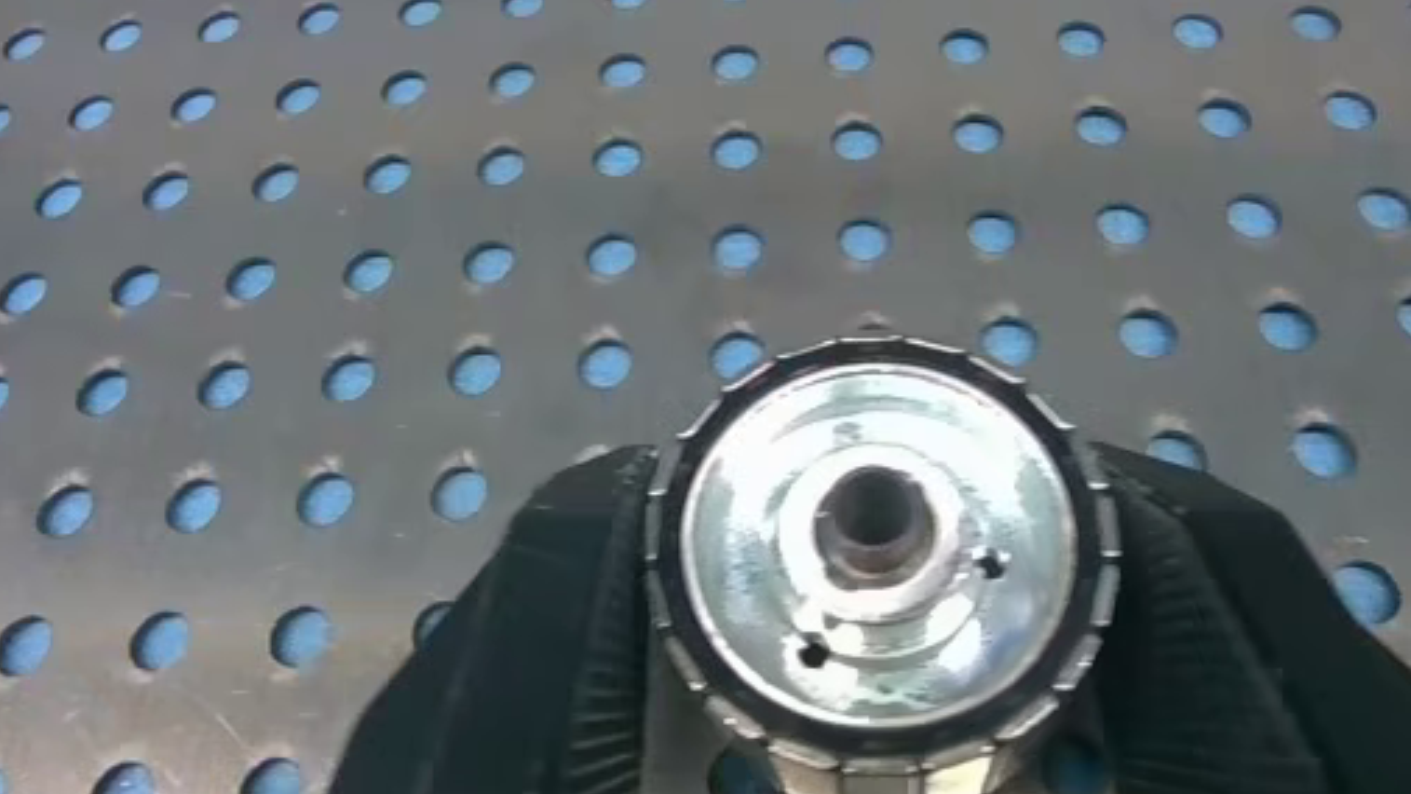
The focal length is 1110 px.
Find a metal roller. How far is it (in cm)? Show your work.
Location: (878, 554)
Edge pixels: (717, 400), (1047, 730)
Size in the image = sqrt((1047 - 717)^2 + (730 - 400)^2) = 467 px
Real size: about 3.9 cm
Depth = focal length * real size / size in the image = 1110 * 3.9 / 467 = 9.3 cm
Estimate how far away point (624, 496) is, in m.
0.10
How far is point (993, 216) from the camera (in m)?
0.15
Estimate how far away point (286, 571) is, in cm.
12.8
